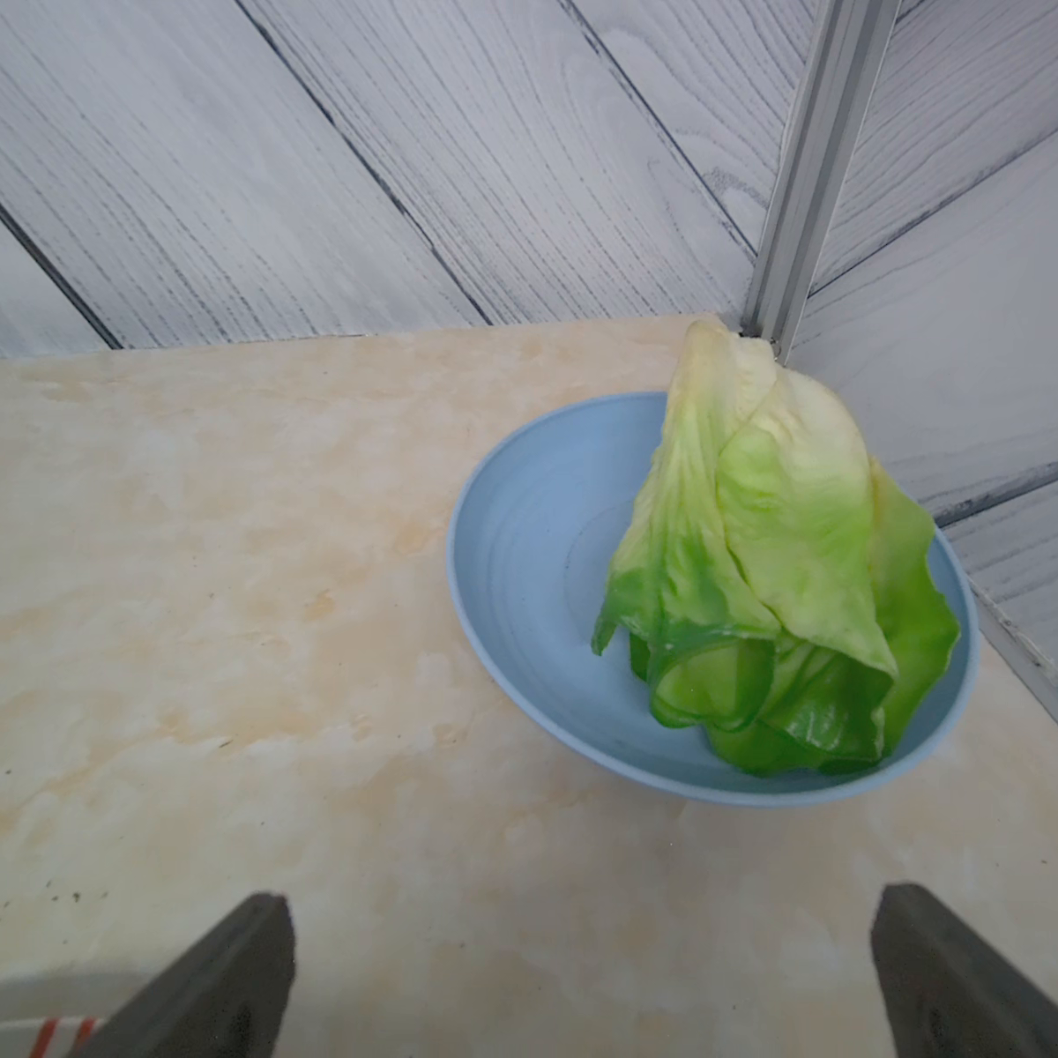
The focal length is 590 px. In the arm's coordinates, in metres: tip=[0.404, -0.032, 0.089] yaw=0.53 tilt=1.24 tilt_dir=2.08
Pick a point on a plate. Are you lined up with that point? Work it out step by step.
Plate: pixel (540, 523)
Spot straight below the gripper: (559, 1005)
Error right in the image ≈ -0.012 m
Error up in the image ≈ 0.146 m
Image right, in the arm's axes = (cos(yaw), sin(yaw)) = (cos(0.53), sin(0.53)) = (0.863, 0.506)
Image up, in the arm's axes = (-sin(yaw), cos(yaw)) = (-0.506, 0.863)
Move = error right · image right + error up · image up = -0.012 · (0.863, 0.506) + 0.146 · (-0.506, 0.863) = (-0.084, 0.120) m
Goal = tip + move = (0.404, -0.032) + (-0.084, 0.120) = (0.320, 0.088) m
Distance to move = √((-0.084)² + 0.120²) = 0.146 m
Lined up (within 0.02 m)? 0.146 ≥ 0.02, so no
